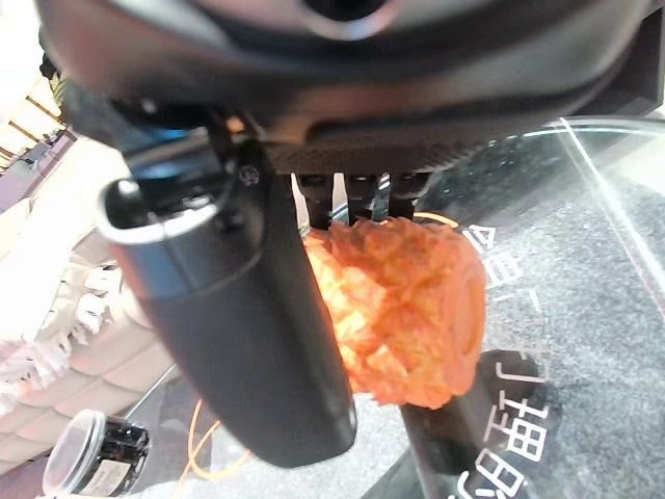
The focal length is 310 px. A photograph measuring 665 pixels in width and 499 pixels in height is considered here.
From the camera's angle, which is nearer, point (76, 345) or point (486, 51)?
point (486, 51)

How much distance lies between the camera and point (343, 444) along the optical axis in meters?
0.083

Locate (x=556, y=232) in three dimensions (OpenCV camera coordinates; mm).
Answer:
(127, -14, 175)

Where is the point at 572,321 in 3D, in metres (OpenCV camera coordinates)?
(0.116, 0.030, 0.149)

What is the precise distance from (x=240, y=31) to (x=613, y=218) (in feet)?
0.654

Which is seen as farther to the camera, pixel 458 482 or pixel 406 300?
pixel 458 482

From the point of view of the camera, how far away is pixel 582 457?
4.87 inches

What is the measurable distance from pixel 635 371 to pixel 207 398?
0.163m

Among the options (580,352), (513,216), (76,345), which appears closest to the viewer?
(580,352)

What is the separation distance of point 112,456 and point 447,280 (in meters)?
0.318

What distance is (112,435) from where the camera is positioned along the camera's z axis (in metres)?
0.275

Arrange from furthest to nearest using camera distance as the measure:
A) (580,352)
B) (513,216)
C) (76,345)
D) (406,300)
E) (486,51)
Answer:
(76,345)
(513,216)
(580,352)
(406,300)
(486,51)

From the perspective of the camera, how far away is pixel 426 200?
0.257 m

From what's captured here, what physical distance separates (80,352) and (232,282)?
730 mm

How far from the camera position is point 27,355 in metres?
0.587

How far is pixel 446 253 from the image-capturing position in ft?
0.349

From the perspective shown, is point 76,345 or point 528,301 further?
point 76,345

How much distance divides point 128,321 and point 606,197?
73.1 centimetres

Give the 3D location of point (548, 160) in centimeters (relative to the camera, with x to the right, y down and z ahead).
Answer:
(14.2, -6.3, 20.2)

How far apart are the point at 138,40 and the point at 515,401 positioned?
0.180 meters

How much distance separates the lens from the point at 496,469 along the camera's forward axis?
0.453ft

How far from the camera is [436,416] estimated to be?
16.2 centimetres

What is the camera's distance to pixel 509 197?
0.206m
